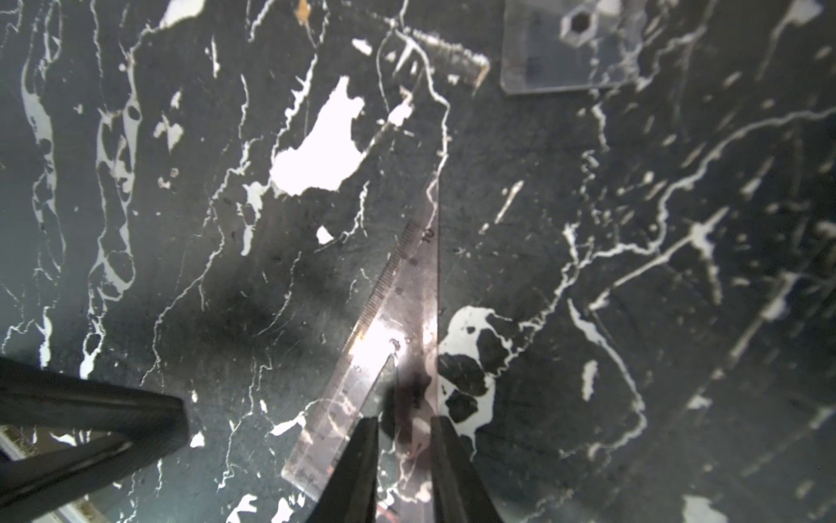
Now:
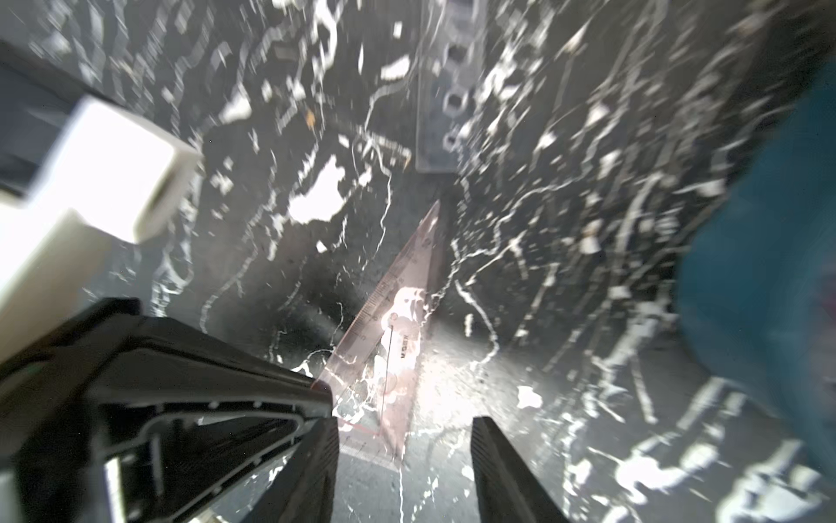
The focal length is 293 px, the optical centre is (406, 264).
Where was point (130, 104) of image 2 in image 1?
[32, 12]
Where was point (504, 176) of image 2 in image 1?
[691, 95]
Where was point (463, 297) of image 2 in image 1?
[583, 332]
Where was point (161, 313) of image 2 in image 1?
[99, 327]
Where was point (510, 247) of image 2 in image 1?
[689, 241]
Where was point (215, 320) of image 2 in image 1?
[169, 342]
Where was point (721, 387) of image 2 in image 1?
out of view
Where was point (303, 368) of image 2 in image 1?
[299, 423]
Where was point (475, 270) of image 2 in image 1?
[611, 282]
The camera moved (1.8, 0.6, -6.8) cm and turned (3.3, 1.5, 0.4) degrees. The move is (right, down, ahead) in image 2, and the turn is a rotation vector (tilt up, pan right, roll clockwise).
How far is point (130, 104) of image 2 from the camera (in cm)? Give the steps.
Match in image 1: (32, 12)
Lens distortion: small, but non-square pixels can throw off triangulation
Depth ≈ 19.7 cm
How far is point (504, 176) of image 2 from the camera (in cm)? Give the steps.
Match in image 1: (691, 95)
Lens distortion: small, but non-square pixels can throw off triangulation
Depth ≈ 14.1 cm
